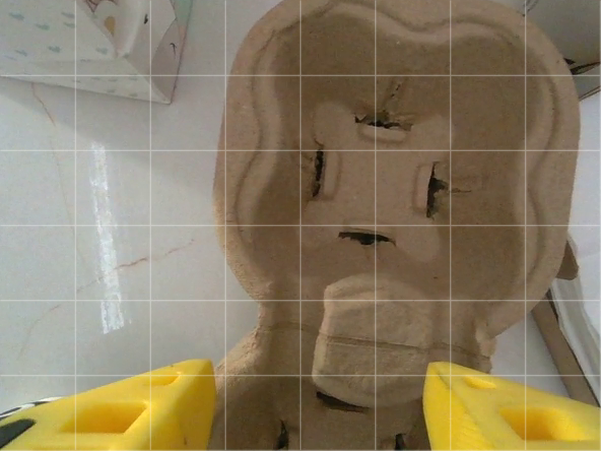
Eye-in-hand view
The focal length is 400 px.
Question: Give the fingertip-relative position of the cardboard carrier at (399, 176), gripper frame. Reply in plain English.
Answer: That's 3.1 centimetres to the right, 2.3 centimetres up and 8.1 centimetres forward.

